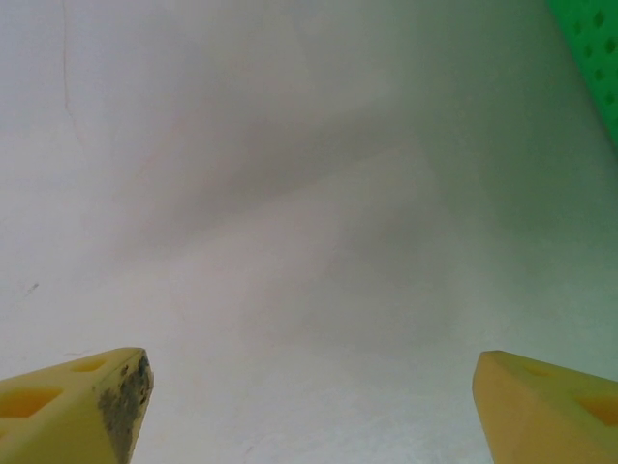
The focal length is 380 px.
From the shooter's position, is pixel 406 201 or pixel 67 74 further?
pixel 67 74

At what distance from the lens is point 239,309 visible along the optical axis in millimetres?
145

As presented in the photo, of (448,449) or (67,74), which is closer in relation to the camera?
(448,449)

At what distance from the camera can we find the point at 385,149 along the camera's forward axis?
13.6cm

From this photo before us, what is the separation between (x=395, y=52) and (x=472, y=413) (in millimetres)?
129

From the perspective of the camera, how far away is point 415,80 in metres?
0.134

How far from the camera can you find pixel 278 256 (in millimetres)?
143

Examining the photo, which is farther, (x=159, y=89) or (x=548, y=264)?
(x=159, y=89)

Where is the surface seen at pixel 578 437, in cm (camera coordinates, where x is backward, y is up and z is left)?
(-6.0, -3.3, -4.3)

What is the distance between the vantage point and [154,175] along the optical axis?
15.1 centimetres

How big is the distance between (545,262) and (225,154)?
120 millimetres

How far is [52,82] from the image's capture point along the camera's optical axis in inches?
6.29

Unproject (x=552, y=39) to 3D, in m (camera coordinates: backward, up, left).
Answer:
(-0.127, 0.065, -0.082)

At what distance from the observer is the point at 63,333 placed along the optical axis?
15.8 centimetres

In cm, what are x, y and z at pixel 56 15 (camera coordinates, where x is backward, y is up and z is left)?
(-16.0, 9.2, 10.7)

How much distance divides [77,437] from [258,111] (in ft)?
0.377

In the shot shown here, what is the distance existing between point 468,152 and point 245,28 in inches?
3.75

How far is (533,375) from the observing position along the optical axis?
0.253 ft

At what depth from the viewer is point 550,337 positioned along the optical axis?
0.416 feet

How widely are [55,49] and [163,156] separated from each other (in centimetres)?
6.9

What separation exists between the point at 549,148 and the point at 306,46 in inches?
3.64
